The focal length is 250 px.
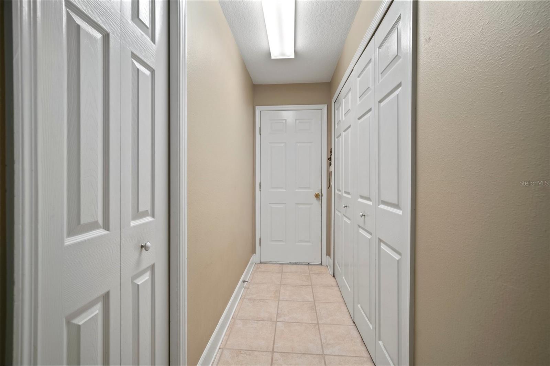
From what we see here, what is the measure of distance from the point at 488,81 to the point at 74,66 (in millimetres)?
1138

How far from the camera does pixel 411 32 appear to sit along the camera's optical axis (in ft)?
3.56

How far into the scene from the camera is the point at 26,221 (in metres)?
0.55

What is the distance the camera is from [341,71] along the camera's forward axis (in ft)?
8.71

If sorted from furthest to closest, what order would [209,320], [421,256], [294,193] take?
[294,193]
[209,320]
[421,256]

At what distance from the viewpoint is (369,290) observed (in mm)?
1686

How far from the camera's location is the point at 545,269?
0.56 metres

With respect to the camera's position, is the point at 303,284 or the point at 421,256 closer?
the point at 421,256

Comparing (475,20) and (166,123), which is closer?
(475,20)

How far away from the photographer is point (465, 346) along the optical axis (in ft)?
2.65

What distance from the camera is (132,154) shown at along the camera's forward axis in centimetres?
94

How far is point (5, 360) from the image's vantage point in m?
0.54

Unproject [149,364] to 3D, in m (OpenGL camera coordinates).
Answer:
(-0.53, -0.76, -1.06)

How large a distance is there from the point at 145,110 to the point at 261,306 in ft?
6.52

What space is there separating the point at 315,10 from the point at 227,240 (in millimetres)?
1986

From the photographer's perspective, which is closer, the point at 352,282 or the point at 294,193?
the point at 352,282

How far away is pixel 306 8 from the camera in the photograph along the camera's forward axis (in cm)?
198

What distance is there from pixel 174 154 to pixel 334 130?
2282 mm

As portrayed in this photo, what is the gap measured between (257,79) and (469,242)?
10.3 ft

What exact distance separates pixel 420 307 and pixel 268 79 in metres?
3.07

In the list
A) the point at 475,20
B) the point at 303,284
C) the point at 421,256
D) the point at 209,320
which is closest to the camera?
the point at 475,20

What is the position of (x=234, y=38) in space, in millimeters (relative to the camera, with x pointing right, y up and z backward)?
(-380, 1372, -2404)

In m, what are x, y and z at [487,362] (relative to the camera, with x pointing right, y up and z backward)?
(0.60, -0.51, -0.72)
